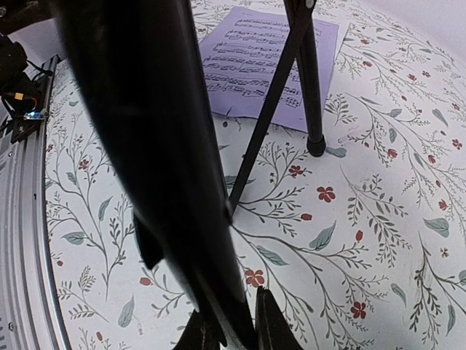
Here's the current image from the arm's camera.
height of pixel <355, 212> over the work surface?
It's 0.0 inches up.
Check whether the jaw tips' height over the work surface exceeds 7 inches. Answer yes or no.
no
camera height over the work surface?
It's 7.8 inches up.
